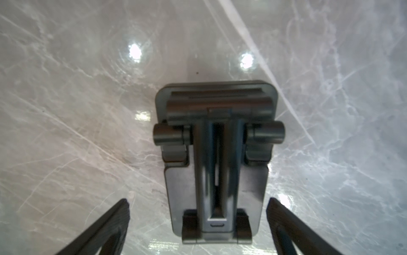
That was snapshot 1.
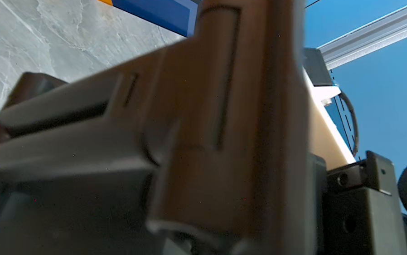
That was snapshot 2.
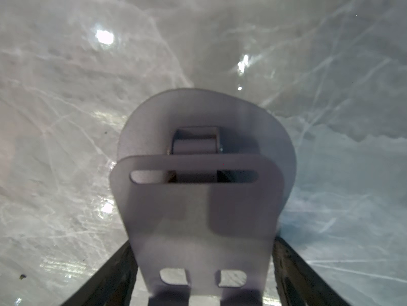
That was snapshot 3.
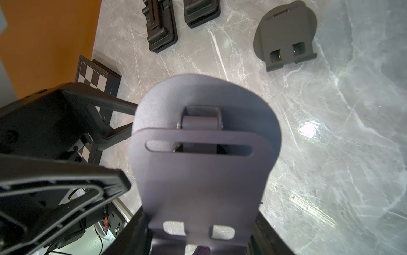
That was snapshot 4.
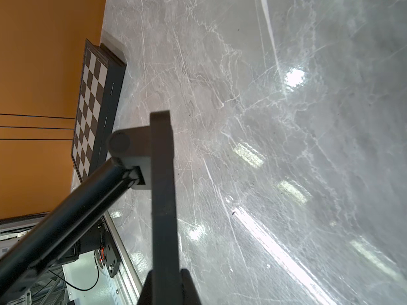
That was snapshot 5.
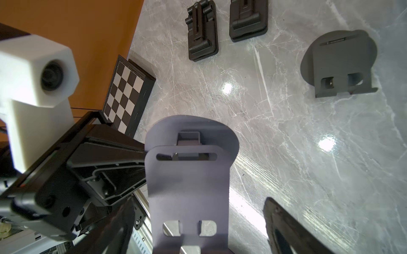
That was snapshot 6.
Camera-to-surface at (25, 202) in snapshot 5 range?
In camera coordinates, the surface at (25, 202) in snapshot 5 has a depth of 0.660 metres.
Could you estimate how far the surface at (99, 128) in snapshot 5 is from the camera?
The distance from the camera to the surface at (99, 128) in snapshot 5 is 0.449 metres.
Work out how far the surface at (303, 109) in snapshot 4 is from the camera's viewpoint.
By my estimate, the surface at (303, 109) in snapshot 4 is 0.218 metres from the camera.
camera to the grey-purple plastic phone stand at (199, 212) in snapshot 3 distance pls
Seen from the camera, the grey-purple plastic phone stand at (199, 212) in snapshot 3 lies at a depth of 0.065 metres.
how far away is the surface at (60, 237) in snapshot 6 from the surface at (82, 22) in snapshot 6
Between the surface at (82, 22) in snapshot 6 and the surface at (60, 237) in snapshot 6, the distance is 0.537 metres.
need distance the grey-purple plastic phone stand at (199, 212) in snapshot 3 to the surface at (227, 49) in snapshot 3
The straight-line distance between the grey-purple plastic phone stand at (199, 212) in snapshot 3 and the surface at (227, 49) in snapshot 3 is 0.056 metres.
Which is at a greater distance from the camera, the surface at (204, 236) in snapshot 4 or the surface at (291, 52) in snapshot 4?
Seen from the camera, of the surface at (204, 236) in snapshot 4 and the surface at (291, 52) in snapshot 4 the further one is the surface at (291, 52) in snapshot 4.
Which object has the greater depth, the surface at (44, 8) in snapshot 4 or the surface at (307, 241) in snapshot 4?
Ranking the surface at (44, 8) in snapshot 4 and the surface at (307, 241) in snapshot 4 by depth, the farther comes out as the surface at (44, 8) in snapshot 4.
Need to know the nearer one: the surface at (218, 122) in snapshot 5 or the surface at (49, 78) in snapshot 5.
Of the surface at (218, 122) in snapshot 5 and the surface at (49, 78) in snapshot 5, the camera is closer to the surface at (218, 122) in snapshot 5.
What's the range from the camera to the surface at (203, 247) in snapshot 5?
The surface at (203, 247) in snapshot 5 sits 0.284 metres from the camera.
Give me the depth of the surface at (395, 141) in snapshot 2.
Seen from the camera, the surface at (395, 141) in snapshot 2 lies at a depth of 0.601 metres.
